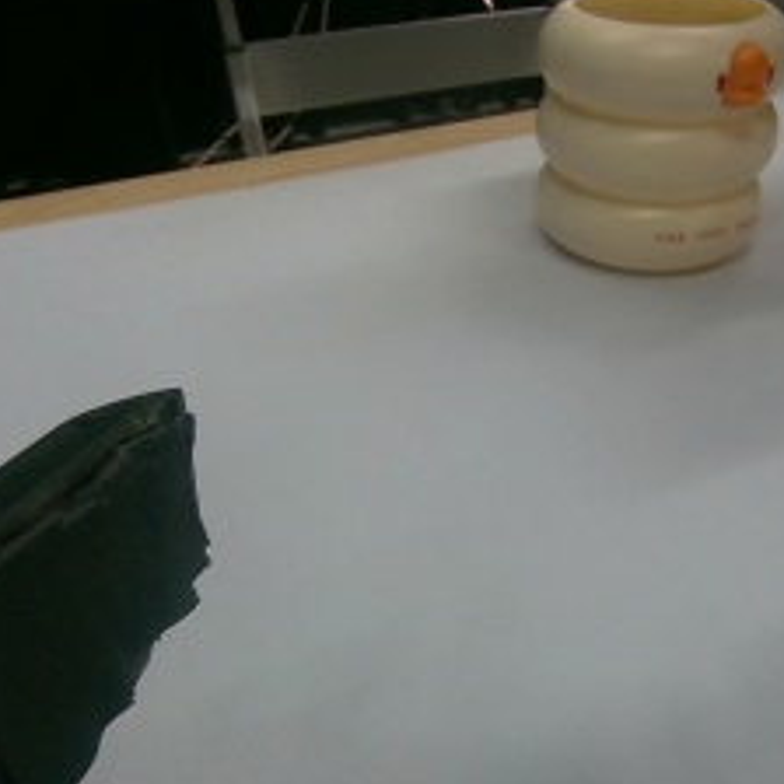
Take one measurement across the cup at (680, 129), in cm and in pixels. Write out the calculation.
Actual span ≈ 9.7 cm
Edge pixels: (536, 123), (774, 133)
Span in the image = √((774 - 536)² + (133 - 123)²) = 238 px
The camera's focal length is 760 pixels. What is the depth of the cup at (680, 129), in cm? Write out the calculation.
Depth = focal length × actual span / span in the image = 760 × 9.7 / 238 = 31.0 cm
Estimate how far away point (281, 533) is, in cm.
21.8
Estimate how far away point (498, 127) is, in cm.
53.1
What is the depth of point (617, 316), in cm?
30.5
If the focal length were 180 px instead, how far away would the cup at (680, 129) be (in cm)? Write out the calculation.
Depth = focal length × actual span / span in the image = 180 × 9.7 / 238 = 7.3 cm
